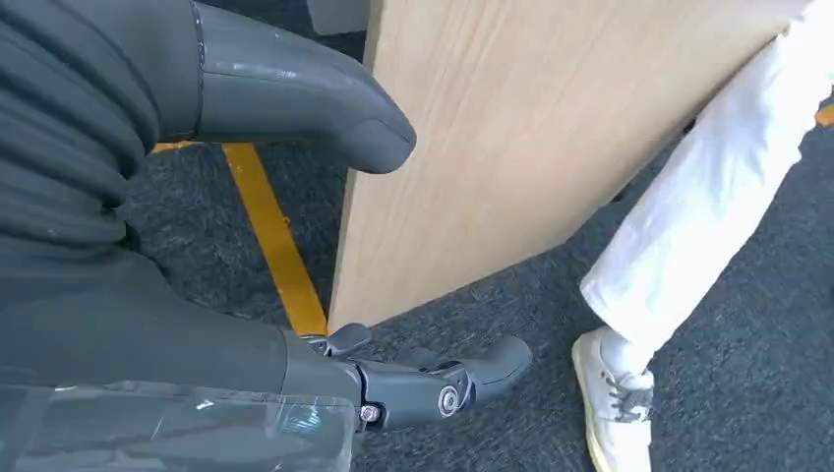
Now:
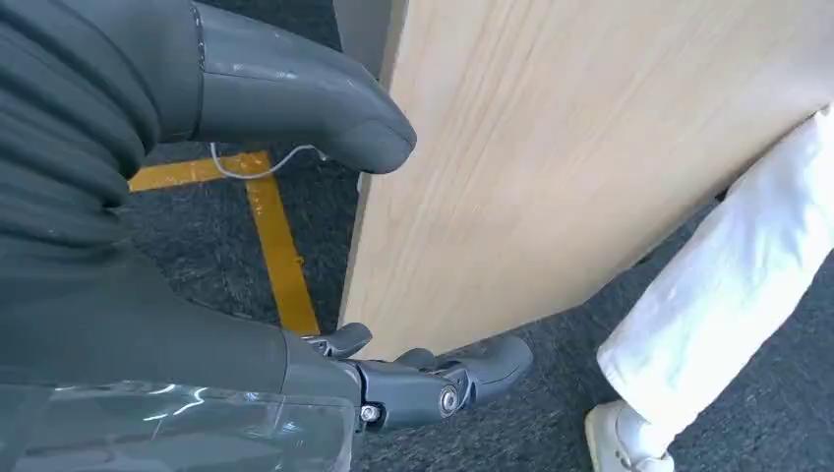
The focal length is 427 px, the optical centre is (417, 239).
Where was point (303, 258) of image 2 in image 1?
[289, 218]
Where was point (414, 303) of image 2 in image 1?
[407, 245]
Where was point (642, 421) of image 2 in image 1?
[624, 342]
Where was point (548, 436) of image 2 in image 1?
[538, 366]
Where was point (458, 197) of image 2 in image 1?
[446, 130]
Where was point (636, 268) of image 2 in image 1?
[611, 206]
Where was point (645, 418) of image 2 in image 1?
[627, 339]
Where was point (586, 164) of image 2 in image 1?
[565, 94]
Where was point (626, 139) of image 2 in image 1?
[602, 66]
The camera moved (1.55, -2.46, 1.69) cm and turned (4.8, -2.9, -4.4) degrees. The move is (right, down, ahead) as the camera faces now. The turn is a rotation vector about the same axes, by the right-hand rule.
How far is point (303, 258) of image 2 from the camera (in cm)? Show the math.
Same point in image 1: (289, 218)
Lens distortion: small
With the camera's turn undone = (289, 218) rotated by (-4.8, 2.9, 4.4) degrees = (313, 245)
Shift in y = 245 - 258 = -13 px
Pixels from centre = 245 - 239 = 6 px
Depth = (focal length × move down - pixels from centre × move ahead) / shift = (427 × (-2.46) - 6 × 1.69) / (-13) = (-1050.42 - 10.14) / (-13) = -1060.56 / (-13) = 81.6 cm
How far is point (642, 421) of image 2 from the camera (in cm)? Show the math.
Same point in image 1: (624, 342)
Lens distortion: small
With the camera's turn undone = (624, 342) rotated by (-4.8, 2.9, 4.4) degrees = (647, 401)
Shift in y = 401 - 421 = -20 px
Pixels from centre = 401 - 239 = 162 px
Depth = (focal length × move down - pixels from centre × move ahead) / shift = (427 × (-2.46) - 162 × 1.69) / (-20) = (-1050.42 - 273.78) / (-20) = -1324.2 / (-20) = 66.2 cm
